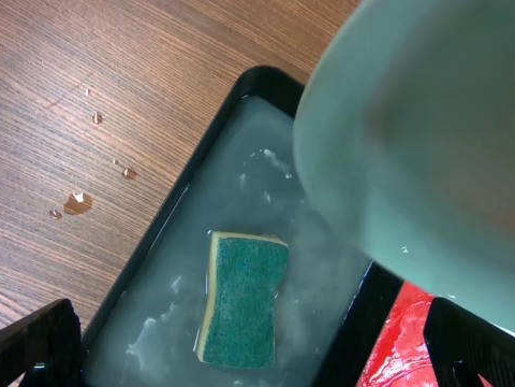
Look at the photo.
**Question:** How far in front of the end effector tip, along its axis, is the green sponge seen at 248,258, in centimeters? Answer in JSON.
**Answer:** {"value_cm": 13.3}

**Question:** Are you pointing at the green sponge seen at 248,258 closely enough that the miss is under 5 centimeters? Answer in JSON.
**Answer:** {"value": false}

